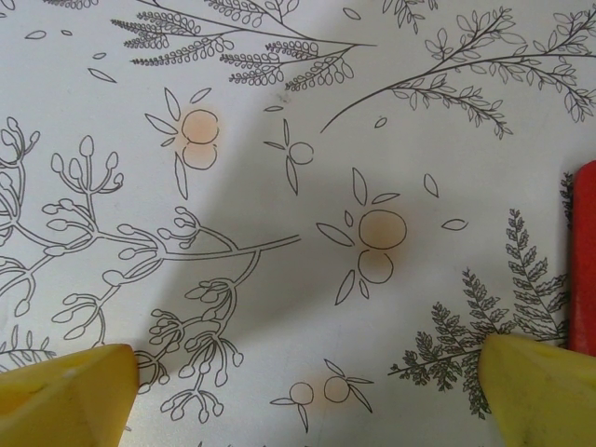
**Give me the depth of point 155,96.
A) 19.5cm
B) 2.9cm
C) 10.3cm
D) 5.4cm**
C

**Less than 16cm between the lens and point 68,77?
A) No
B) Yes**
B

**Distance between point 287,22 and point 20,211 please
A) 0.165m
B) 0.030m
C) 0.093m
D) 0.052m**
C

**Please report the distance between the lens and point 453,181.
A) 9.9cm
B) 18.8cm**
A

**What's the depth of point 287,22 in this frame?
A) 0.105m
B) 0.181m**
A

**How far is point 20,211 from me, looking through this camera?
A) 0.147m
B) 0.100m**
B

